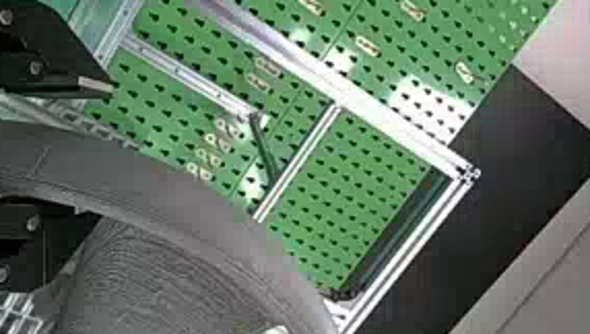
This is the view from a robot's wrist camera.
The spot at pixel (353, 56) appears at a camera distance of 1.2 m.
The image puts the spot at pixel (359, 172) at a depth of 1.4 m.
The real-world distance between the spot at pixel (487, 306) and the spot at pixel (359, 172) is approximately 0.9 m.
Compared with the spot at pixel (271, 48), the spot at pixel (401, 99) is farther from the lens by 1.0 m.
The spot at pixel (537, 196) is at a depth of 1.6 m.
